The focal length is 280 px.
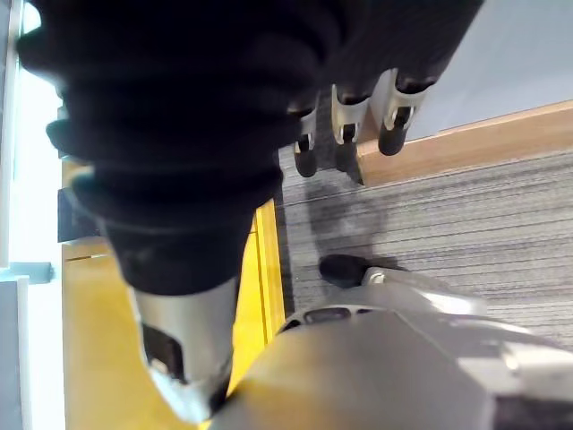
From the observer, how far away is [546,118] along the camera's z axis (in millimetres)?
360

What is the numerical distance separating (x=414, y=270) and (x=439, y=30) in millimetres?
540

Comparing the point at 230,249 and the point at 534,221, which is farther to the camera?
the point at 534,221

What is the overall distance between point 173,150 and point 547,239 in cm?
67.9

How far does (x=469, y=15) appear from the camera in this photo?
3.45 inches

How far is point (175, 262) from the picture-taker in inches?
2.31

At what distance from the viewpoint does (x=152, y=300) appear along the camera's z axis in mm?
63

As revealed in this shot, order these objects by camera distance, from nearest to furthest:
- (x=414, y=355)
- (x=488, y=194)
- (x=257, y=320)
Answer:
(x=414, y=355), (x=257, y=320), (x=488, y=194)

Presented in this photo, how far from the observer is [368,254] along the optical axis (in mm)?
580

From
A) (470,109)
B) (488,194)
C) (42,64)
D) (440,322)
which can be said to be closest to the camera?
(42,64)

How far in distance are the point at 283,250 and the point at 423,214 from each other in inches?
11.44

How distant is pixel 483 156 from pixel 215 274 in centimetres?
58.5

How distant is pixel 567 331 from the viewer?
1.595 feet

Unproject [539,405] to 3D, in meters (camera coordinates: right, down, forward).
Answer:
(0.078, 0.052, 0.082)

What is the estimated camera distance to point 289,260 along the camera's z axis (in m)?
0.621

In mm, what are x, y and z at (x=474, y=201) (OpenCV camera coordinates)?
(379, -52, 536)

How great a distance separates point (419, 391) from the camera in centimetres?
8.2

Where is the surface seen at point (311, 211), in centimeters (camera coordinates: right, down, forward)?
(8.2, -3.7, 61.3)

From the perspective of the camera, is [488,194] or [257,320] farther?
[488,194]

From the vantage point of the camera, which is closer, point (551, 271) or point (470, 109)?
point (470, 109)

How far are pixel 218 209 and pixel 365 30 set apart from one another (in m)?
0.069

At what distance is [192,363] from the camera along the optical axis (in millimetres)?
74

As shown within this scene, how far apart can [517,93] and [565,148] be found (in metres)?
0.285
